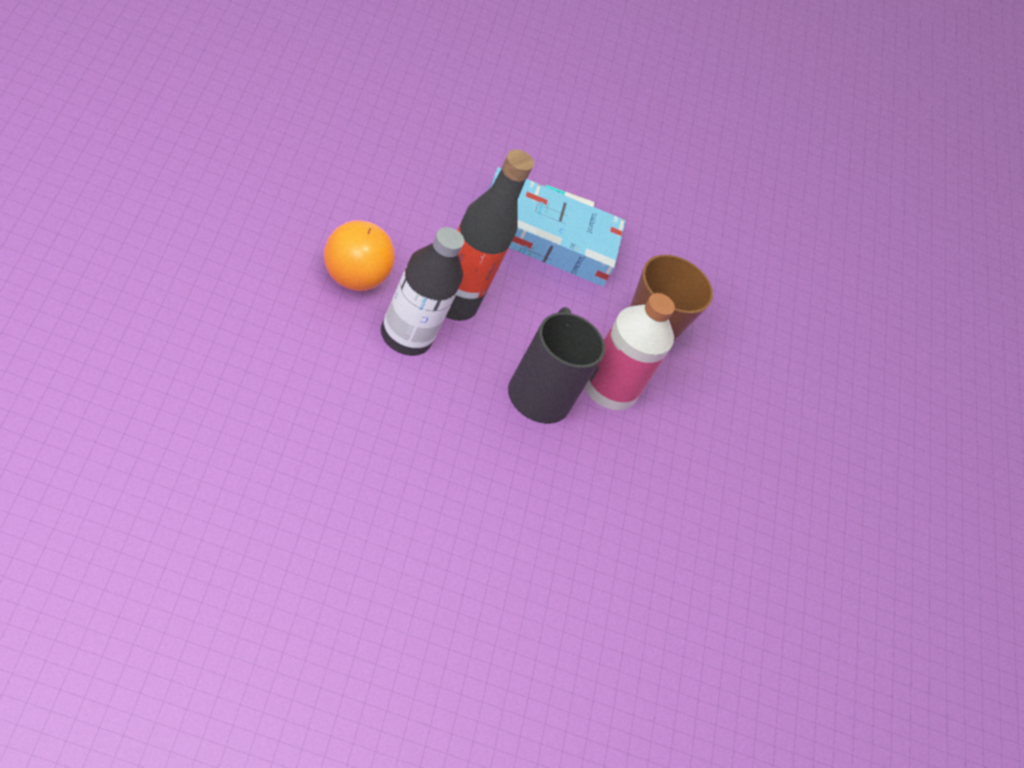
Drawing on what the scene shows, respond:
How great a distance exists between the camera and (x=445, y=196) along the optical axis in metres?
1.945

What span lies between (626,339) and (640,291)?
0.126 meters

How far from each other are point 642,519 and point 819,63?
970 millimetres

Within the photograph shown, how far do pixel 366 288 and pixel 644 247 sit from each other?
410 millimetres

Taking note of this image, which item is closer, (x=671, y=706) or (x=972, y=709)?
(x=671, y=706)

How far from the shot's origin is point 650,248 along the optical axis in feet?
6.605

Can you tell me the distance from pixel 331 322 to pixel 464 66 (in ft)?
1.694

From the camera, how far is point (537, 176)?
2025 mm

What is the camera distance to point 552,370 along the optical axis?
1.707m

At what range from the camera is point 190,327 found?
1.688m

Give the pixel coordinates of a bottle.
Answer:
(632, 353)

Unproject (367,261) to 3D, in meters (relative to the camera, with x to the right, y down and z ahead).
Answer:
(-0.158, -0.134, 1.748)

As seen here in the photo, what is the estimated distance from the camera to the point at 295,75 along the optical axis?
1.987 m

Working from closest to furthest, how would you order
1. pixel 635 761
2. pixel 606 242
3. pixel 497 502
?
1. pixel 635 761
2. pixel 497 502
3. pixel 606 242

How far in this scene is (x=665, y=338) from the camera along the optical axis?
175.0 centimetres

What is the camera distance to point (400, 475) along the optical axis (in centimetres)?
166.1

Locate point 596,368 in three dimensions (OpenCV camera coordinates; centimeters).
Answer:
(9.5, -1.7, 179.9)

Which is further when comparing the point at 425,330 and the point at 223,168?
the point at 223,168
